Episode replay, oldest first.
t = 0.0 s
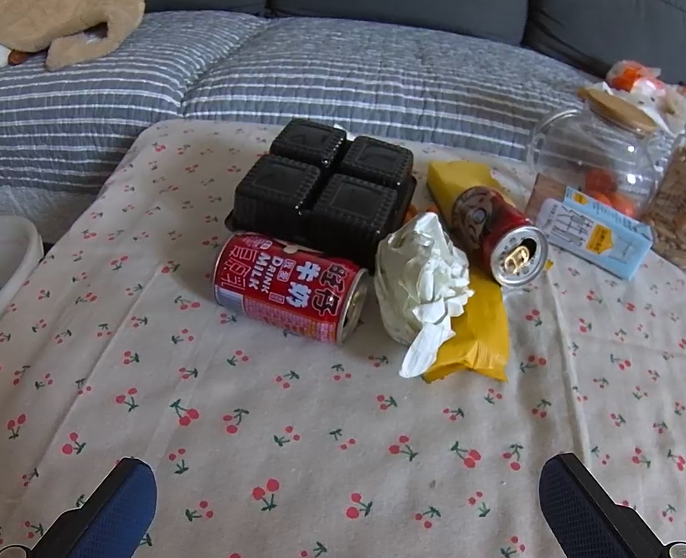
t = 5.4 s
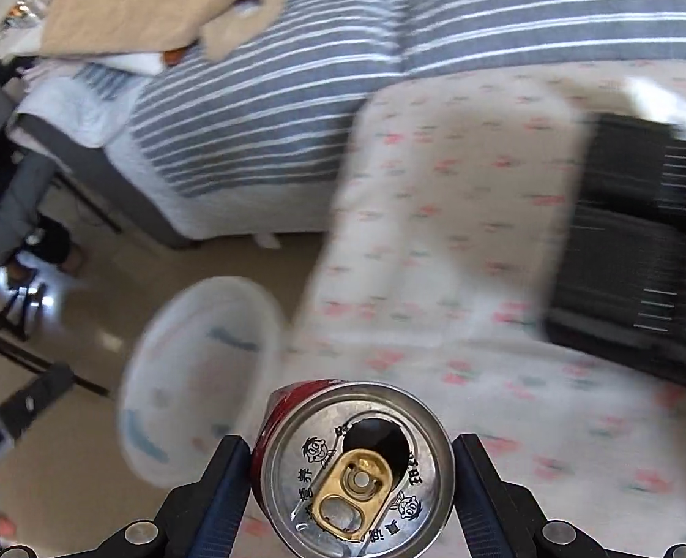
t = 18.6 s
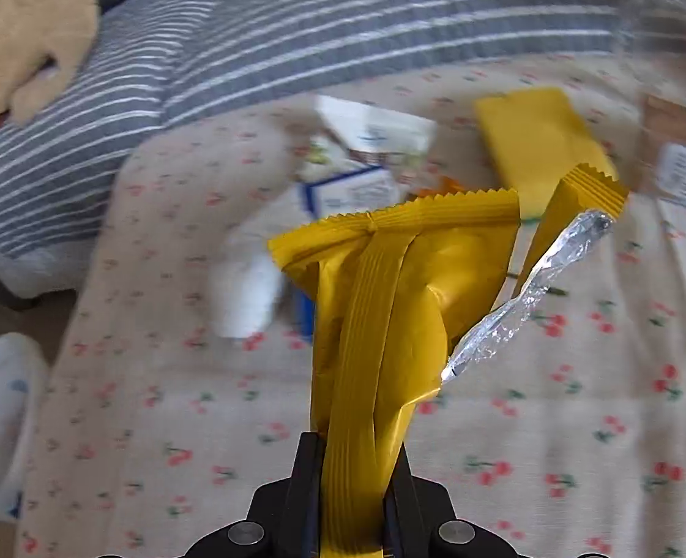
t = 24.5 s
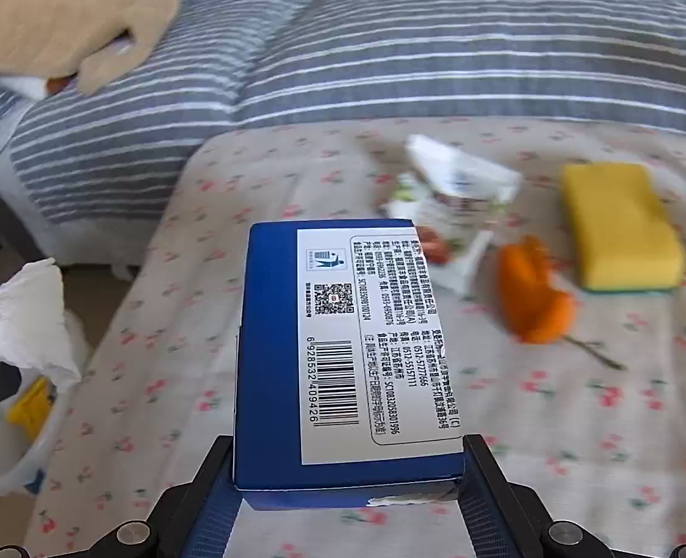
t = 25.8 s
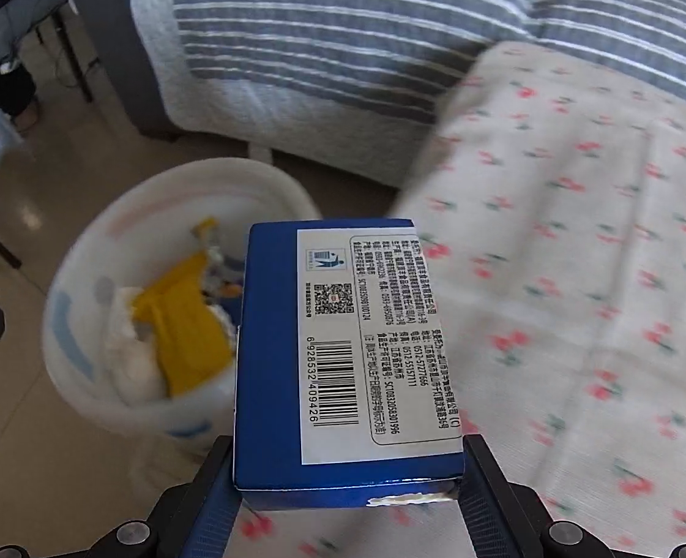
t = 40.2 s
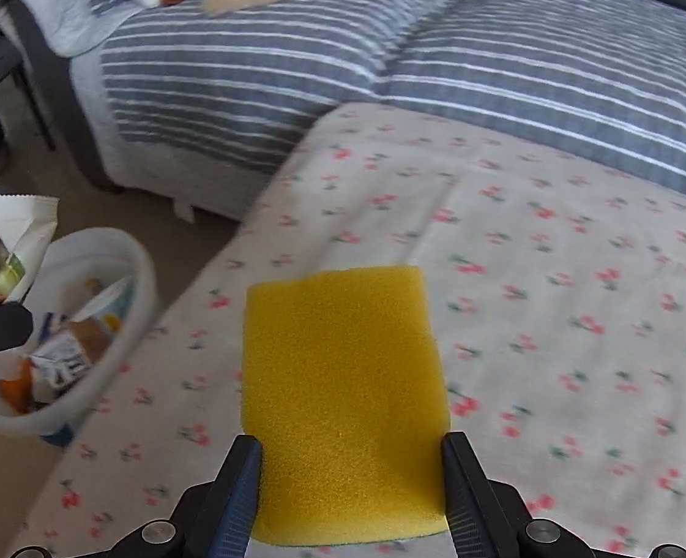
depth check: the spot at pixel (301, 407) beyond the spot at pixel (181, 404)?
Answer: no
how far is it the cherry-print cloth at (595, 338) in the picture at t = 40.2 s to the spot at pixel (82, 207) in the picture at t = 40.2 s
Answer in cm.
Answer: 113.2 cm
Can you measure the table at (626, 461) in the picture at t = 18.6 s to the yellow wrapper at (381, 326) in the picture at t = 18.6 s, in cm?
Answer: 13.4 cm
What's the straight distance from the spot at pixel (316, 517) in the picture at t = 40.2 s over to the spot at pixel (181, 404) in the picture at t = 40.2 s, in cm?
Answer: 13.5 cm
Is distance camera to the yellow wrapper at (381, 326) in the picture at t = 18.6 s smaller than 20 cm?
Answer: yes
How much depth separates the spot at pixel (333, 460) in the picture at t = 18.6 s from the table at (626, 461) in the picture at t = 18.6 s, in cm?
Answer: 4.7 cm
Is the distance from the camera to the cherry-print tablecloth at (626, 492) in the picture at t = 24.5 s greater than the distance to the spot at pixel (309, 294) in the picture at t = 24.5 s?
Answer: yes
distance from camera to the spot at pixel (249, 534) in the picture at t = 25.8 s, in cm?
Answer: 15.9 cm
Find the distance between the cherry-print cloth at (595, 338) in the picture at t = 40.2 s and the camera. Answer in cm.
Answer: 20.3 cm
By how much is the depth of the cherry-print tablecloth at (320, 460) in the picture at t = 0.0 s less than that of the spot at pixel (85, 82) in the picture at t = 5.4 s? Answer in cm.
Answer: 42.8 cm
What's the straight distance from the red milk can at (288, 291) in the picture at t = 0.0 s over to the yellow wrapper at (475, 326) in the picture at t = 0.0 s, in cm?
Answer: 12.0 cm
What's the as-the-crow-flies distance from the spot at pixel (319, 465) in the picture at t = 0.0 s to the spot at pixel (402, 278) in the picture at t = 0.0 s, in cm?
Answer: 11.5 cm
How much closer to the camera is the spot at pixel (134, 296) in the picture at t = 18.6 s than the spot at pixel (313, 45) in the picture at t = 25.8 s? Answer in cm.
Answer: 14.5 cm
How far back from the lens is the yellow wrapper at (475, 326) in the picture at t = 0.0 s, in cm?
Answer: 26.7 cm
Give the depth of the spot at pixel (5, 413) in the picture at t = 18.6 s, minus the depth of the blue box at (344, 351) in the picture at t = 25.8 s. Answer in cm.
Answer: 25.4 cm
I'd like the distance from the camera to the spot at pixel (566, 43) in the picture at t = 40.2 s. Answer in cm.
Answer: 32.3 cm
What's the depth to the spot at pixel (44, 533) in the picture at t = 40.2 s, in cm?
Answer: 16.9 cm
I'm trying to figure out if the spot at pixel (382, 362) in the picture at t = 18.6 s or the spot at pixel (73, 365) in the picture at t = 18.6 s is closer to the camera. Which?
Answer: the spot at pixel (382, 362) in the picture at t = 18.6 s
